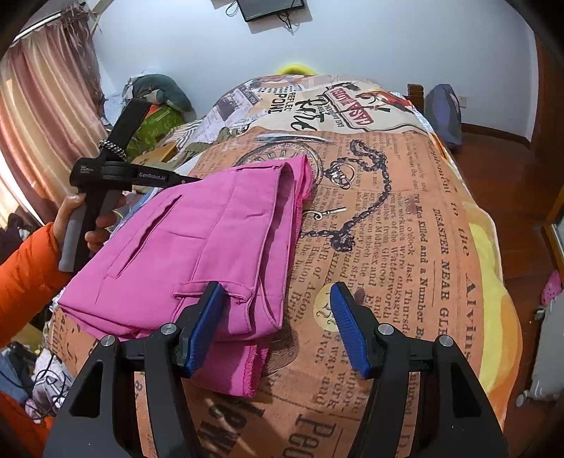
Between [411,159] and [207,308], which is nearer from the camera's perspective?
[207,308]

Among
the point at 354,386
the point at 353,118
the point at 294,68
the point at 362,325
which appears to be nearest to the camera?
the point at 362,325

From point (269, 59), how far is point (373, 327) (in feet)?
5.40

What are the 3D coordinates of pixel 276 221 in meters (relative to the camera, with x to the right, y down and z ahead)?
(0.001, -0.009, 0.178)

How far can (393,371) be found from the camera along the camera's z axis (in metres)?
0.05

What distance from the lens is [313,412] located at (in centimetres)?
9.1

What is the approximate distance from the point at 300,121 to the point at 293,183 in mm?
276

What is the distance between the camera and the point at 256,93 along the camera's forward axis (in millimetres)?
630

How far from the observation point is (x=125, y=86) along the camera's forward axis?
1.21 meters

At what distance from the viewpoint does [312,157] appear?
0.31 meters

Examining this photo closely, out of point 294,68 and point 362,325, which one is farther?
point 294,68

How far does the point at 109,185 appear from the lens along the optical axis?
0.18 m

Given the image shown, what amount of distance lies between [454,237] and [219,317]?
224mm

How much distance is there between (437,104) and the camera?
35.84 inches

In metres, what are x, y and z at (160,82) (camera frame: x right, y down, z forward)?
(-0.907, -1.189, 1.238)

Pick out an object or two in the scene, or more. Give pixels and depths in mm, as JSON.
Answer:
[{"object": "pink pants", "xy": [197, 247], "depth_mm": 147}]

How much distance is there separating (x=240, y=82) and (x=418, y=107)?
124.4cm

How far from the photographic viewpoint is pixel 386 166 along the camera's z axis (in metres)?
0.27
